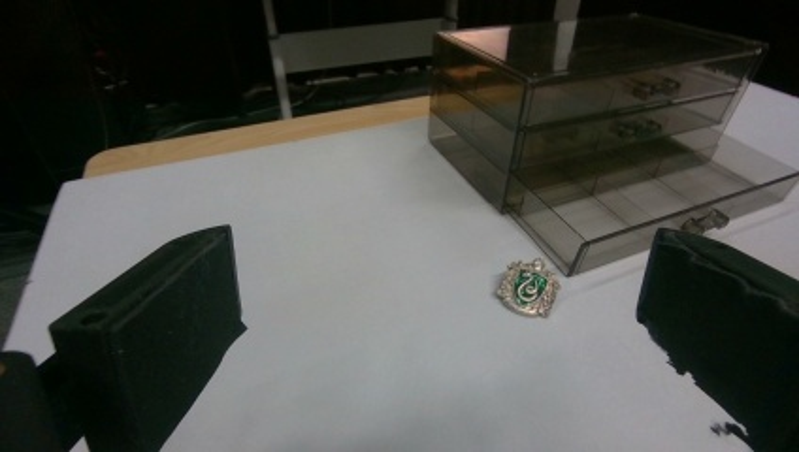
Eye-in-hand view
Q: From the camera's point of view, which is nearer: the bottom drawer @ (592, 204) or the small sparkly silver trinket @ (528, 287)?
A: That would be the small sparkly silver trinket.
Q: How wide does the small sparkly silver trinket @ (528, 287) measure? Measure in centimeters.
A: Close to 3.1 centimeters.
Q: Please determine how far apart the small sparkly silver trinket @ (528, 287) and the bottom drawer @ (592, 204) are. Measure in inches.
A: That's roughly 4.9 inches.
